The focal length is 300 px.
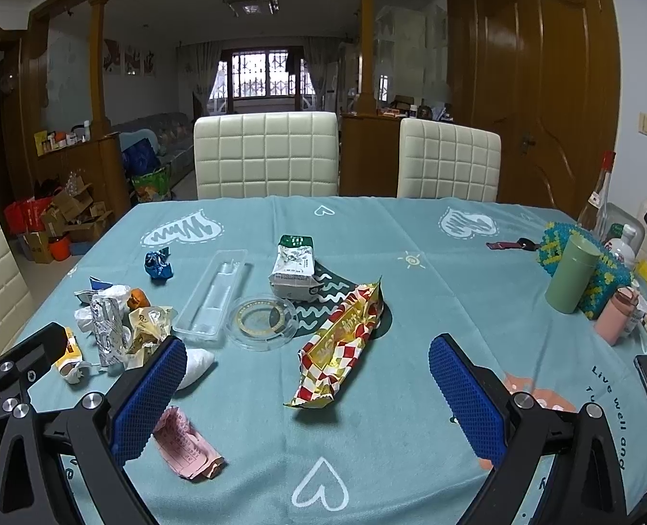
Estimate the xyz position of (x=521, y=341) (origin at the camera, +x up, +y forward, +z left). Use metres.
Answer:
(-0.104, 0.315, -0.261)

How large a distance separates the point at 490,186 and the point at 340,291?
31.68 inches

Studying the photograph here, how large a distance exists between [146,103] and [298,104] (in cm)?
282.5

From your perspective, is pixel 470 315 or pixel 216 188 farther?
pixel 216 188

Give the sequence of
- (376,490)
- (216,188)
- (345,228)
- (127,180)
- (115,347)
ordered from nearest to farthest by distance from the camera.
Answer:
(376,490) < (115,347) < (345,228) < (216,188) < (127,180)

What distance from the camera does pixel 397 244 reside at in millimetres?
520

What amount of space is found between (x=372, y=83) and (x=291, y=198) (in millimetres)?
1638

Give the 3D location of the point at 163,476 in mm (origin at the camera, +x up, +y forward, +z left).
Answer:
(-177, 168, 128)

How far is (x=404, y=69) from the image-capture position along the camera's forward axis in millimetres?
2124

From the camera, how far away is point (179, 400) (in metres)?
0.24

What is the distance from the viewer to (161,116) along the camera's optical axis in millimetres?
3963

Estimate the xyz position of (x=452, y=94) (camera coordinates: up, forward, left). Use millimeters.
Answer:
(1347, 1947, -1060)

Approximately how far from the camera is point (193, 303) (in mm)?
359

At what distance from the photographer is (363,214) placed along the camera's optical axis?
2.056 feet

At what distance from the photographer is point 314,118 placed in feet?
2.38

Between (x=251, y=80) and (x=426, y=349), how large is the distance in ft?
19.47

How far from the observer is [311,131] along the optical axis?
2.414 ft

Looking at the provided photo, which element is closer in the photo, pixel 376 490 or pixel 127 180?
pixel 376 490

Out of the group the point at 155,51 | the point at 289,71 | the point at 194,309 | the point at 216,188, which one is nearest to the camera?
the point at 194,309

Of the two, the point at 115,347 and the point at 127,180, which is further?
the point at 127,180

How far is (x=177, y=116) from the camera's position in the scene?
14.909ft

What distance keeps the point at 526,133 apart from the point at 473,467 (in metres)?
1.79

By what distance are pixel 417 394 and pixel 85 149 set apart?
102.16 inches
